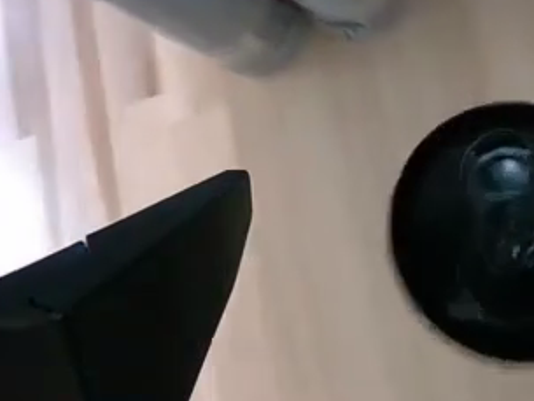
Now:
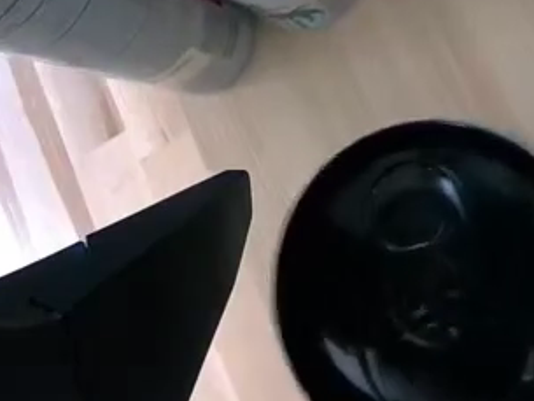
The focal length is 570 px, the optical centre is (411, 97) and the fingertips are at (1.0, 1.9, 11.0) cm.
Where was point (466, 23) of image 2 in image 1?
[486, 64]
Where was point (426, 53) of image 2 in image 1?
[446, 83]
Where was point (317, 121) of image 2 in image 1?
[338, 126]
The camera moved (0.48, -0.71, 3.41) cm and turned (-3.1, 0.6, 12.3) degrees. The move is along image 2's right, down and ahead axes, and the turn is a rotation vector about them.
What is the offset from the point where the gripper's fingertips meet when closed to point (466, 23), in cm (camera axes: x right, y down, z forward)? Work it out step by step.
In image 1: (486, 64)
Lens distortion: small
Corrected for the turn = (486, 64) rotated by (3.1, -0.6, -12.3) degrees = (468, 19)
Parallax in y = 19 - 23 = -4 px, too small to triangulate
Depth: about 25.5 cm
Right of the camera = (x - centre x) * depth / focal length = (466 - 411) * 25.5 / 570 = 2.5 cm
Down from the camera = (y - centre y) * depth / focal length = (23 - 97) * 25.5 / 570 = -3.3 cm
From the fingertips = (right, down, depth) - fingertips = (2.5, -3.3, 25.5) - (1.0, 1.9, 11.0) = (1.5, -5.2, 14.5) cm
If I closed now, would that point be between the fingertips? no
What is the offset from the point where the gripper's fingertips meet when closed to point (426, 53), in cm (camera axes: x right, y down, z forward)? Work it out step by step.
In image 1: (446, 83)
Lens distortion: small
Corrected for the turn = (446, 83) rotated by (3.1, -0.6, -12.3) degrees = (433, 46)
Parallax in x = 433 - 426 = 7 px, too small to triangulate
Depth: about 25.8 cm
Right of the camera = (x - centre x) * depth / focal length = (426 - 411) * 25.8 / 570 = 0.7 cm
Down from the camera = (y - centre y) * depth / focal length = (53 - 97) * 25.8 / 570 = -2.0 cm
From the fingertips = (right, down, depth) - fingertips = (0.7, -2.0, 25.8) - (1.0, 1.9, 11.0) = (-0.3, -3.9, 14.8) cm
If I closed now, would that point be between the fingertips? no
